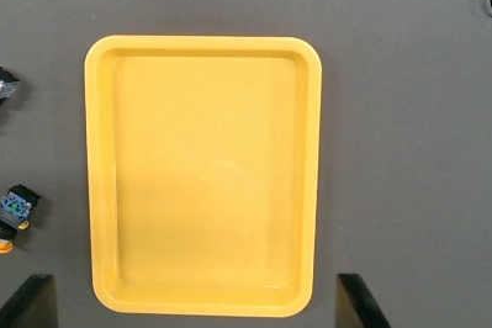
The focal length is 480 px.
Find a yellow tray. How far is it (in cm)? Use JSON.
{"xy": [204, 175], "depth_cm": 58.3}
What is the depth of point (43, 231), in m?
0.608
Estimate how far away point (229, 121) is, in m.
0.572
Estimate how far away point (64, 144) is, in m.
0.589
